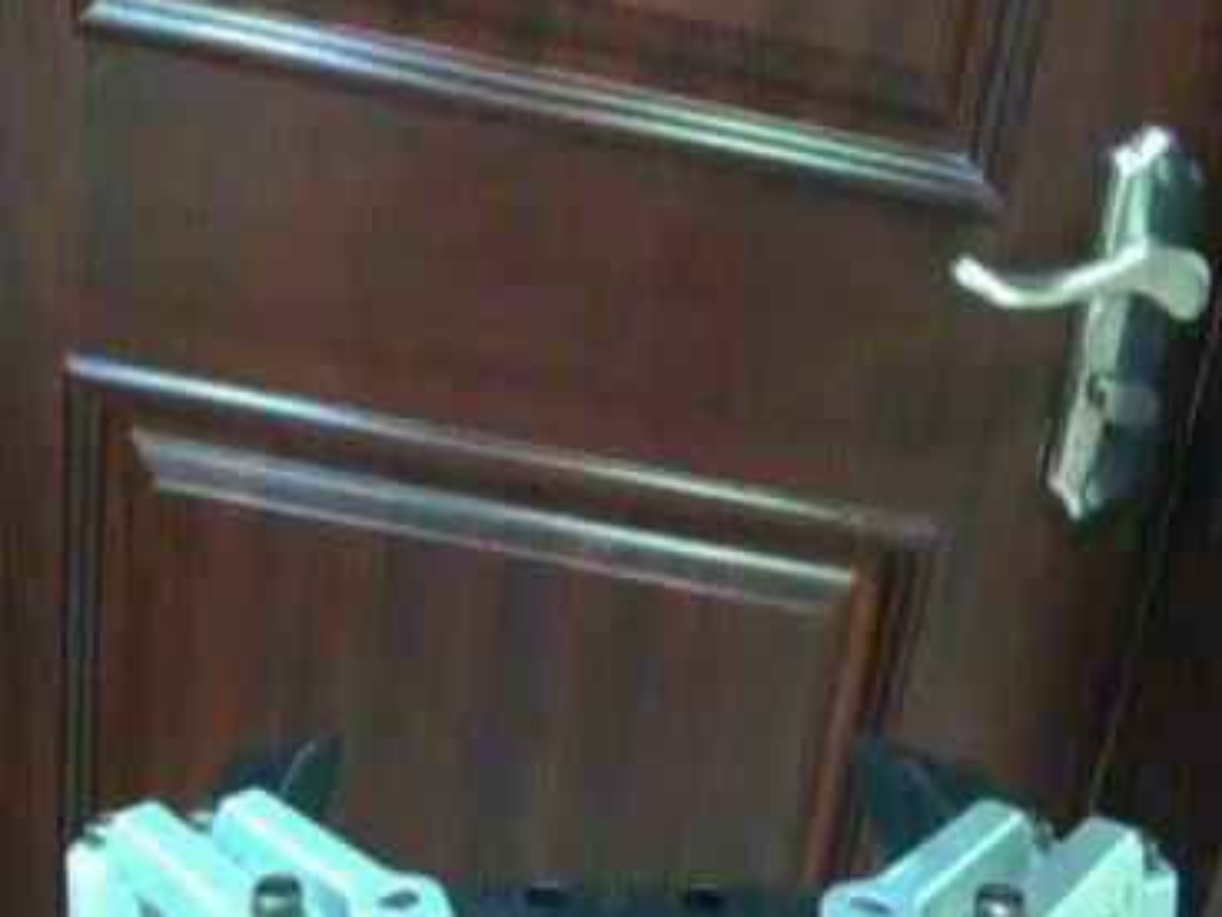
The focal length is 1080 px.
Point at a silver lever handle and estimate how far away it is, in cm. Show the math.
Location: (1163, 274)
Opposite edges: (954, 267), (1209, 283)
Size in pixels = √((1209 - 954)² + (283 - 267)²) = 256 px
Physical size ≈ 11.7 cm
Distance = focal length · physical size / size in pixels = 1080 · 11.7 / 256 = 49.4 cm
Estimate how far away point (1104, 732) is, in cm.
58.2
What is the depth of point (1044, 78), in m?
0.513
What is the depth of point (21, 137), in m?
0.519
